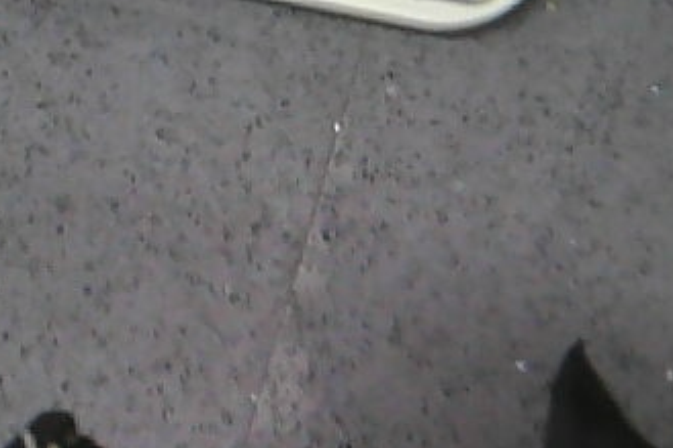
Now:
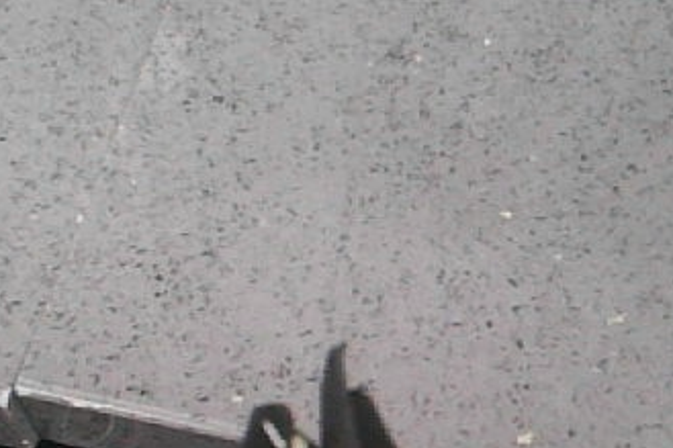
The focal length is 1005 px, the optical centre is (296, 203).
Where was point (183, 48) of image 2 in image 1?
[305, 370]
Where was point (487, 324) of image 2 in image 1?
out of view
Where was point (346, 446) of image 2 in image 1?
on the gripper
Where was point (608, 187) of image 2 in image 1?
out of view
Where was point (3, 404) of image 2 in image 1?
out of view
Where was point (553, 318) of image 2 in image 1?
out of view
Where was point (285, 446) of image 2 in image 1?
on the gripper
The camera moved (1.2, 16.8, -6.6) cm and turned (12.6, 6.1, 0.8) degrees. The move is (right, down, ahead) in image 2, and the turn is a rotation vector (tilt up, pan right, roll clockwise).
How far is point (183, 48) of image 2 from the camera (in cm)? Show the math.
Same point in image 1: (305, 370)
Lens distortion: small
Without the rotation = (305, 370) rotated by (-12.6, -6.1, -0.8) degrees = (198, 612)
Shift in y = 612 - 48 = 564 px
Pixels from centre = 612 - 203 = 409 px
Depth = (focal length * move down - pixels from centre * move ahead) / shift = (1005 * 16.8 - 409 * (-6.6)) / 564 = (16884 - (-2699.4)) / 564 = 19583.4 / 564 = 34.7 cm
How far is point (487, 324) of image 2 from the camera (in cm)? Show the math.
Same point in image 1: out of view, so can't triangulate
Depth by eye ~ 29.3 cm
